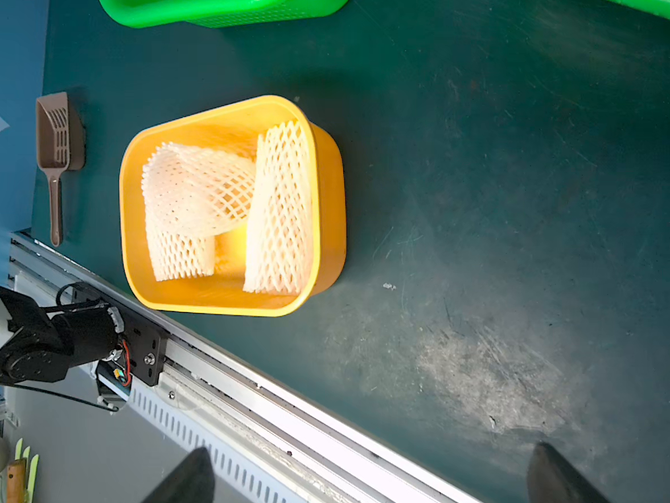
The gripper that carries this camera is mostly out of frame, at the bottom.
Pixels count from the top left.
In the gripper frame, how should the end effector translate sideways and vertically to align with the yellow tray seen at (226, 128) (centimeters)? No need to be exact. Left 13 cm, then up 3 cm
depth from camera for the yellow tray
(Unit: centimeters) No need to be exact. Approx. 35 cm
